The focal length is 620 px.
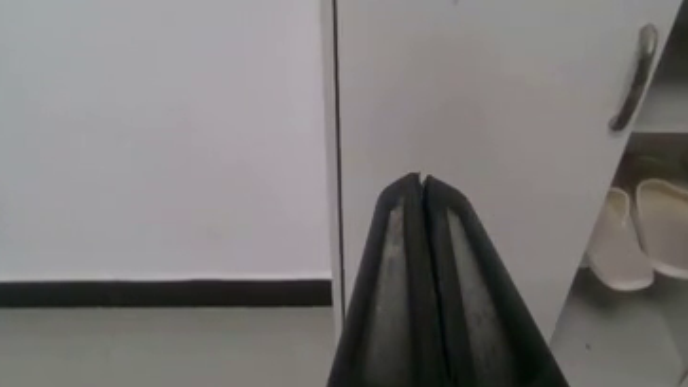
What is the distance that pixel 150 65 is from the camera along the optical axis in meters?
0.793

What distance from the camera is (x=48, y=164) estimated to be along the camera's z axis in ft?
2.965

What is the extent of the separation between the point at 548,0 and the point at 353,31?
135mm

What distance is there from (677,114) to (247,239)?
647 mm

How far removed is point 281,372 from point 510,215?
1.935 feet

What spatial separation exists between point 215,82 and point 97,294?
1.630ft

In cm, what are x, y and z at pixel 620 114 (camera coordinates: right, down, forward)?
(21.8, -6.2, 48.6)

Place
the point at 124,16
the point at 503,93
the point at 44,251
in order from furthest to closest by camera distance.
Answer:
the point at 44,251 → the point at 124,16 → the point at 503,93

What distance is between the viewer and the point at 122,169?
0.909m

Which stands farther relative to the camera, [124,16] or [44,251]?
[44,251]

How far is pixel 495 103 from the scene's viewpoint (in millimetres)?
486

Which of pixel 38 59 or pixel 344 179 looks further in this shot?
pixel 38 59

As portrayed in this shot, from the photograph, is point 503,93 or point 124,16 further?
point 124,16

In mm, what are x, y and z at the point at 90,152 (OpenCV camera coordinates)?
(-352, -56, 890)

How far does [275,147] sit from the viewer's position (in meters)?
0.880

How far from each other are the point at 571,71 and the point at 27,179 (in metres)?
0.779

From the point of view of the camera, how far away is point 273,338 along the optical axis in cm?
106.8

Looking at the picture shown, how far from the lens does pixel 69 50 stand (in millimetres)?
781

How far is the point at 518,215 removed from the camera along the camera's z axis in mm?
574

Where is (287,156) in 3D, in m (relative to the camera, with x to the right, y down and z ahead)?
(-0.079, -0.051, 0.893)

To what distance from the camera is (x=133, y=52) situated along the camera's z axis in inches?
30.78

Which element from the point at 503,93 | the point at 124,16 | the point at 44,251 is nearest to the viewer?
the point at 503,93

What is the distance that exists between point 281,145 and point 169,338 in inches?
16.76
